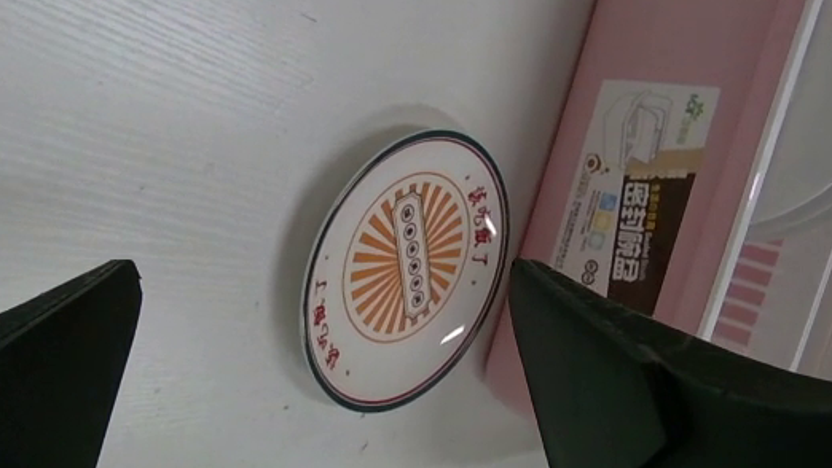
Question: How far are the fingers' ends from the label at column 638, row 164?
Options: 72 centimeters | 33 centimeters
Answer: 33 centimeters

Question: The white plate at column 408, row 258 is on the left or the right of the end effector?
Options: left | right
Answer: right

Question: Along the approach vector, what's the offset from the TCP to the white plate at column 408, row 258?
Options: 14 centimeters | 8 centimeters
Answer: 14 centimeters

